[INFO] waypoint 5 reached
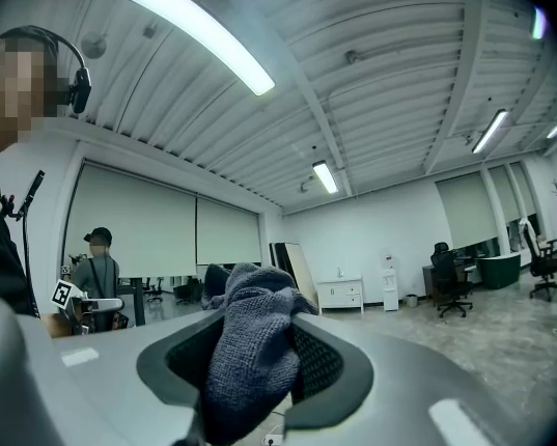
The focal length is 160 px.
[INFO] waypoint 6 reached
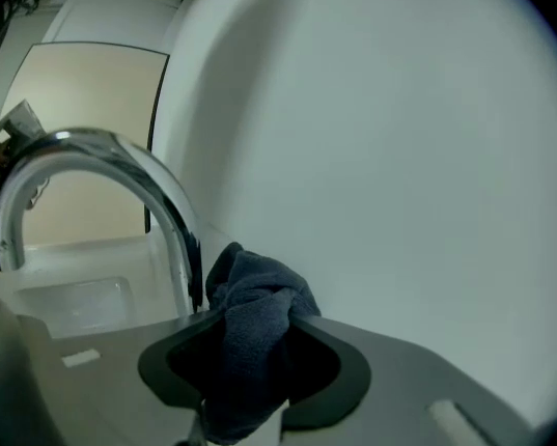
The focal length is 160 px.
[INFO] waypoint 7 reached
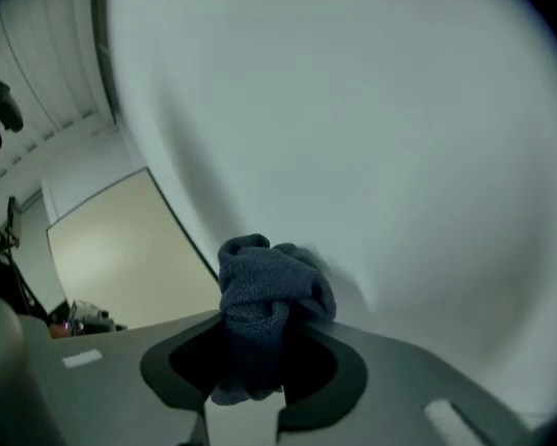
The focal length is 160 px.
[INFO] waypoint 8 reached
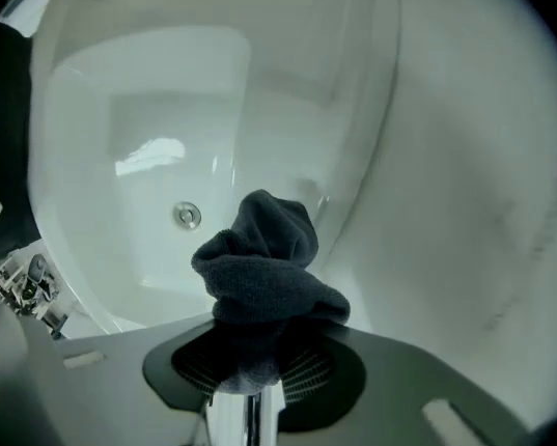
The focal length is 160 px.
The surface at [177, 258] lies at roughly 0.34 metres from the camera.
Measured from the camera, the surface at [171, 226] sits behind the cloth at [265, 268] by 0.23 metres.
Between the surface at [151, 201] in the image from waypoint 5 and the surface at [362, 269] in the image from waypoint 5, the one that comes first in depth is the surface at [151, 201] in the image from waypoint 5.
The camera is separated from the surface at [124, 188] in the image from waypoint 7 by 0.75 metres.
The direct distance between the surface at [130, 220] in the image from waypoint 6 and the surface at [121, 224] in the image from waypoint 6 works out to 0.05 metres.
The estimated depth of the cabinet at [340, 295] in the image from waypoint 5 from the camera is 3.31 metres.
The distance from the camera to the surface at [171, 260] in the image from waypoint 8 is 0.34 metres.
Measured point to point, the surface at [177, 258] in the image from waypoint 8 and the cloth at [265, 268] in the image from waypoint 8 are 0.37 metres apart.
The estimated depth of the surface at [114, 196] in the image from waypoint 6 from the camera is 0.51 metres.
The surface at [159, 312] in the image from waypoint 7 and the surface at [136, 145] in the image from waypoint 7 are 1.30 metres apart.
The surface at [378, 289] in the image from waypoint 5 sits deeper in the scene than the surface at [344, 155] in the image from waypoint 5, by 0.73 metres.
